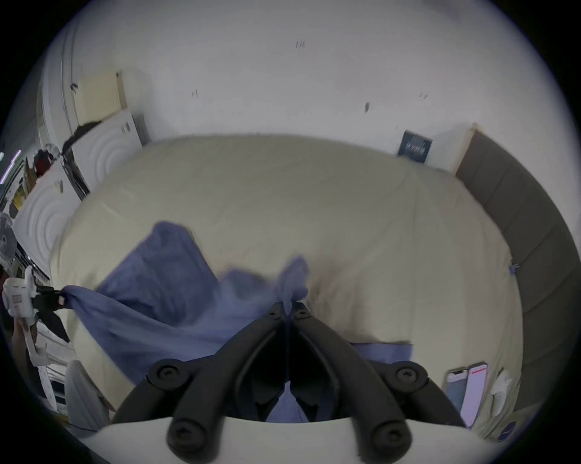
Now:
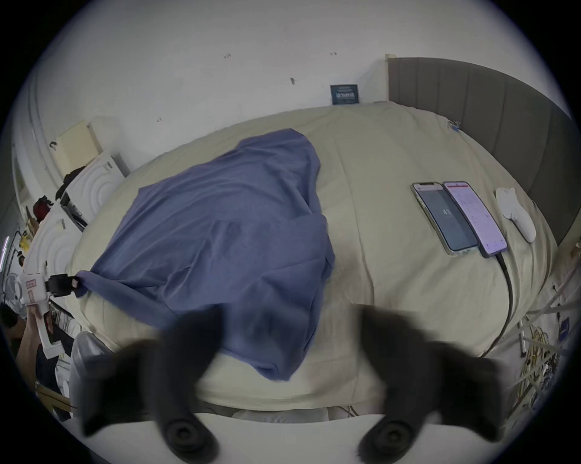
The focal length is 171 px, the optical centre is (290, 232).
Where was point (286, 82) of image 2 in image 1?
[358, 107]
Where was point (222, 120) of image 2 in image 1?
[268, 123]
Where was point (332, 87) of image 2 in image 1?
[406, 134]
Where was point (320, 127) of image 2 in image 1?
[397, 223]
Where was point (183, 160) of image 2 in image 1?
[205, 175]
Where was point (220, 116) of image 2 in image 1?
[266, 117]
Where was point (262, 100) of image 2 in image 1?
[323, 117]
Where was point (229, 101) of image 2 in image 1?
[284, 103]
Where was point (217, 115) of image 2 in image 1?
[263, 114]
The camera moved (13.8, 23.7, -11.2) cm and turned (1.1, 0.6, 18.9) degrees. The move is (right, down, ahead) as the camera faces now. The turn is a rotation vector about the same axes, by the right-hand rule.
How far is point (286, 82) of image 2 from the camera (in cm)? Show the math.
Same point in image 1: (358, 107)
Lens distortion: too large to triangulate
Depth by eye ≈ 78.1 cm
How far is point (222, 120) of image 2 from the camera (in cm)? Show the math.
Same point in image 1: (268, 123)
Lens distortion: too large to triangulate
Depth by eye ≈ 93.7 cm
